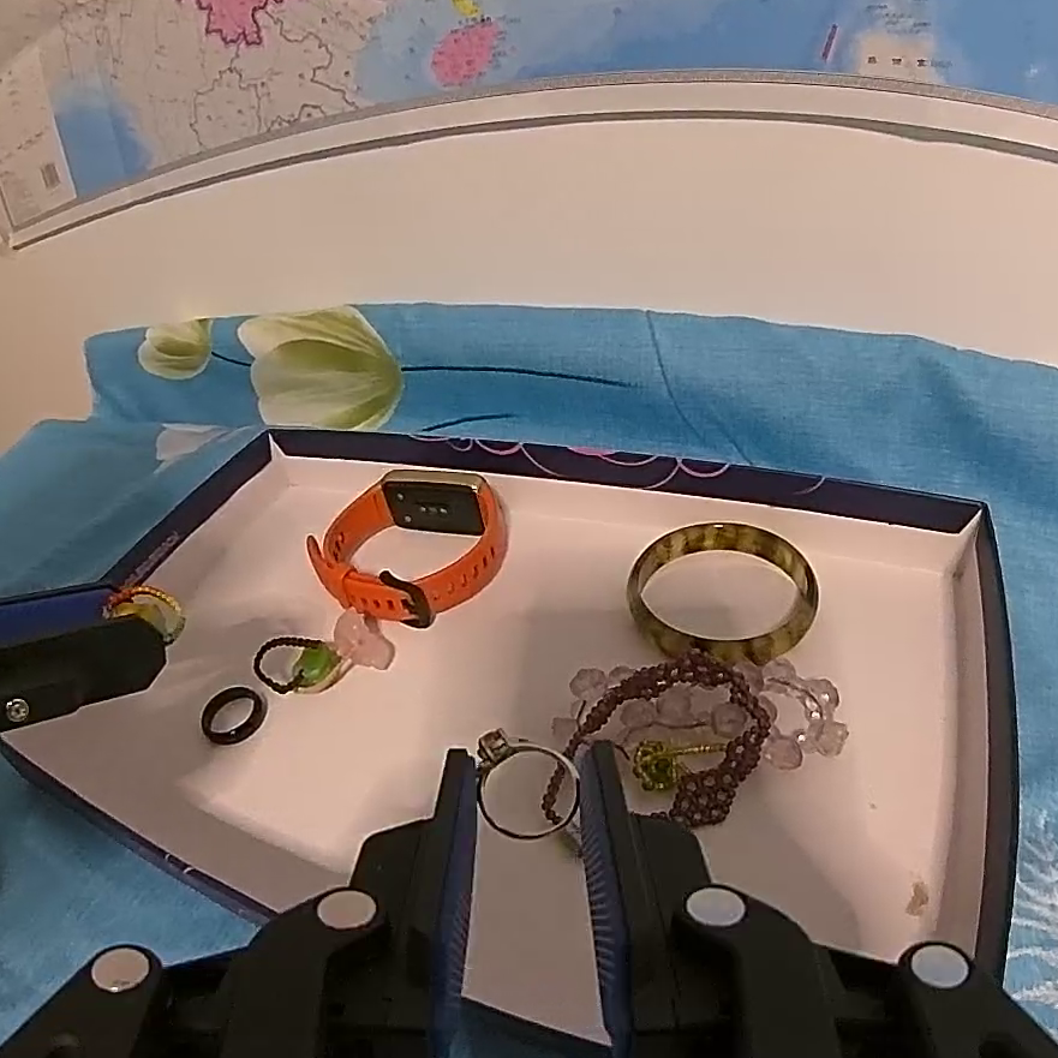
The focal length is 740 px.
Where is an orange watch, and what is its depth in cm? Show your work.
Pixel: (414, 498)
Edge pixels: (344, 604), (491, 486)
Size in the image = sqrt((491 - 344)^2 + (604 - 486)^2) = 189 px
Real size: about 6.8 cm
Distance from the camera = focal length * real size / size in the image = 740 * 6.8 / 189 = 26.6 cm
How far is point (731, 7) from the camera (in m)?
0.21
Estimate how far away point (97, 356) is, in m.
0.50
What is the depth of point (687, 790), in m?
0.18
